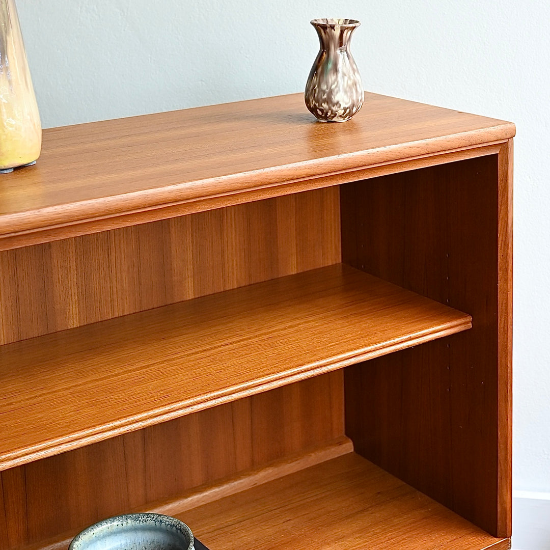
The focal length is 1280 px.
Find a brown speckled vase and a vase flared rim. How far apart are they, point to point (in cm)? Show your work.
Brown speckled vase: at (334, 74), depth: about 179.8 cm
Vase flared rim: at (334, 22), depth: about 187.5 cm
Gap in the image plane: about 8.7 cm
Depth gap = 187.5 - 179.8 = 7.7 cm
Straight-line distance = sqrt(gap in the image plane^2 + depth gap^2) = sqrt(8.7^2 + 7.7^2) = 11.6 cm
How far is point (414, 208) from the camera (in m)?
1.962
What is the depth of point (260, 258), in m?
2.023
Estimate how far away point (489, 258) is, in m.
1.857
